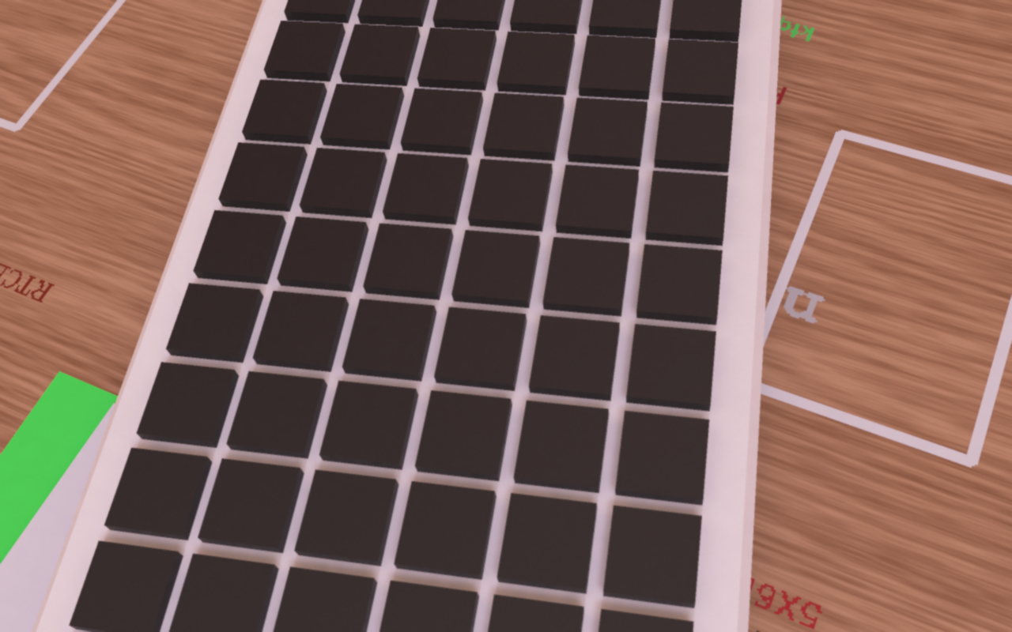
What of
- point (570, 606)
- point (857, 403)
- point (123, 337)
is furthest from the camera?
point (123, 337)

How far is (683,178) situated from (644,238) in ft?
0.052

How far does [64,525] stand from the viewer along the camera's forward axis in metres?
0.224

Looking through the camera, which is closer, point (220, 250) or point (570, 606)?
point (570, 606)

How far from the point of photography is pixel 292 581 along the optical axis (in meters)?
0.196

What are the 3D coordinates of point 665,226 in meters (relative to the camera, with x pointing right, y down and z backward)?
(0.033, -0.019, -0.225)

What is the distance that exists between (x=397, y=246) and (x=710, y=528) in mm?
87

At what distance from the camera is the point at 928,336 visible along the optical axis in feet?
0.749

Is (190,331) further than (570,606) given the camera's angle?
Yes

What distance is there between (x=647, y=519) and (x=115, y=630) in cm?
9.8

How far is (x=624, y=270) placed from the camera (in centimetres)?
22.1

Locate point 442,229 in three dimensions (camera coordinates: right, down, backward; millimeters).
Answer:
(-14, -18, -230)

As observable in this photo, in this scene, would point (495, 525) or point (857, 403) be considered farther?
point (857, 403)

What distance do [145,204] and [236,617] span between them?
117 millimetres

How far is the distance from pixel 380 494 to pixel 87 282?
0.337 ft

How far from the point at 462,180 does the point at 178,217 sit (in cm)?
7.6

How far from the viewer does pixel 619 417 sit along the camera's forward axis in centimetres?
20.8

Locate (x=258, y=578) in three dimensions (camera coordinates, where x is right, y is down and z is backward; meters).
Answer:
(-0.045, 0.048, -0.197)

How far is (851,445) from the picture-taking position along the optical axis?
8.59 inches

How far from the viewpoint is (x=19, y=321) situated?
254 mm

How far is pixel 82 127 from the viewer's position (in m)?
0.282

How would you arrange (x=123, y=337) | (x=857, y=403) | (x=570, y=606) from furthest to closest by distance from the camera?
(x=123, y=337) → (x=857, y=403) → (x=570, y=606)

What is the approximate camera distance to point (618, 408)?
20.9 centimetres
